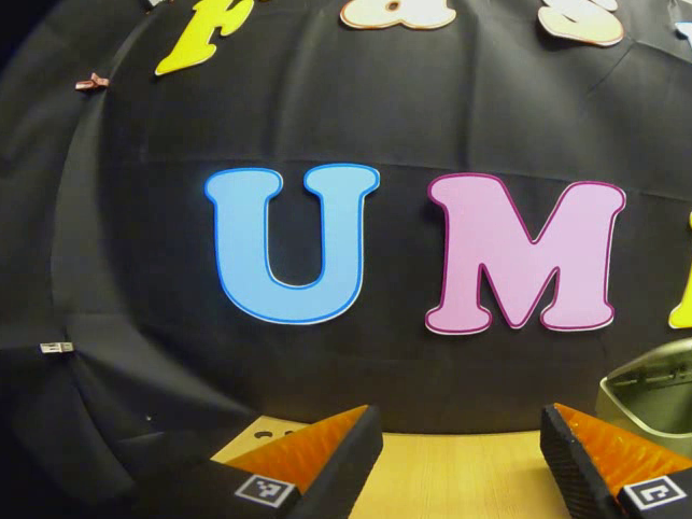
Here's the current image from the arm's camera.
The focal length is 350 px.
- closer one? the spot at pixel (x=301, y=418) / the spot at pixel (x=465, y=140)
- the spot at pixel (x=465, y=140)
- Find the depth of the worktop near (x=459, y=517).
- about 0.377 meters
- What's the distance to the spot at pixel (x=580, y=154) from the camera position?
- about 0.461 meters
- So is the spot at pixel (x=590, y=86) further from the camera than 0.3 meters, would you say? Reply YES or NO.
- YES
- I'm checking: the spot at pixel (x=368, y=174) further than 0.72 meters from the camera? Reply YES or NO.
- NO
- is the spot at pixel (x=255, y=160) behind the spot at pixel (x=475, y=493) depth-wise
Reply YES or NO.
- YES
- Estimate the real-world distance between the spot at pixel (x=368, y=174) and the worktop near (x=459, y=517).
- about 0.649 meters
